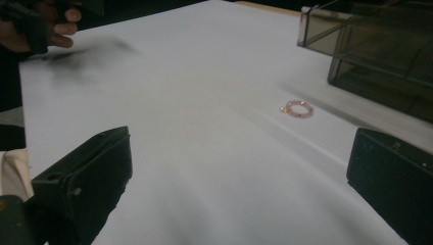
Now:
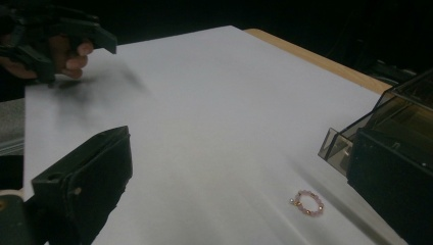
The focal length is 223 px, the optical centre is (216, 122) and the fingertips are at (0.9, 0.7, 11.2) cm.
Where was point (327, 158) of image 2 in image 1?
[306, 44]
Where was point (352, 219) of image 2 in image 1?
[341, 116]
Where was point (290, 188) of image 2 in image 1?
[281, 101]
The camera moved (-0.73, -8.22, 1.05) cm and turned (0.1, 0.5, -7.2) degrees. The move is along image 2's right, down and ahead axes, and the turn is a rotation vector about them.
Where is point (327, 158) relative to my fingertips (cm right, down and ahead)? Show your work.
Same point in image 1: (306, 44)
Lens distortion: small
Corrected for the turn = (306, 44) rotated by (-0.1, -0.5, 7.2) degrees = (313, 56)
Parallax in y = 56 - 158 = -102 px
Pixels from centre = 56 - 122 = -66 px
Depth = (focal length * move down - pixels from centre * move ahead) / parallax = (223 * (-8.22) - (-66) * 1.05) / (-102) = (-1833.06 - (-69.3)) / (-102) = -1763.76 / (-102) = 17.3 cm
Right of the camera = (x - centre x) * depth / focal length = (327 - 216) * 17.3 / 223 = 8.6 cm
Down from the camera = (y - centre y) * depth / focal length = (158 - 122) * 17.3 / 223 = 2.8 cm
Offset = (right, down, depth) - fingertips = (8.6, 2.8, 17.3) - (0.9, 0.7, 11.2) = (7.7, 2.1, 6.1) cm
Would closing now pinch that exact spot? no
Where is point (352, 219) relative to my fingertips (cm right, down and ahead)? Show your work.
Same point in image 1: (341, 116)
Lens distortion: small
Corrected for the turn = (341, 116) rotated by (-0.1, -0.5, 7.2) degrees = (338, 132)
Parallax in y = 132 - 219 = -87 px
Pixels from centre = 132 - 122 = 10 px
Depth = (focal length * move down - pixels from centre * move ahead) / parallax = (223 * (-8.22) - 10 * 1.05) / (-87) = (-1833.06 - 10.5) / (-87) = -1843.56 / (-87) = 21.2 cm
Right of the camera: about 13.2 cm
Down from the camera: about 9.4 cm
Offset = (right, down, depth) - fingertips = (13.2, 9.4, 21.2) - (0.9, 0.7, 11.2) = (12.3, 8.7, 10.0) cm
Would closing now pinch that exact spot? no
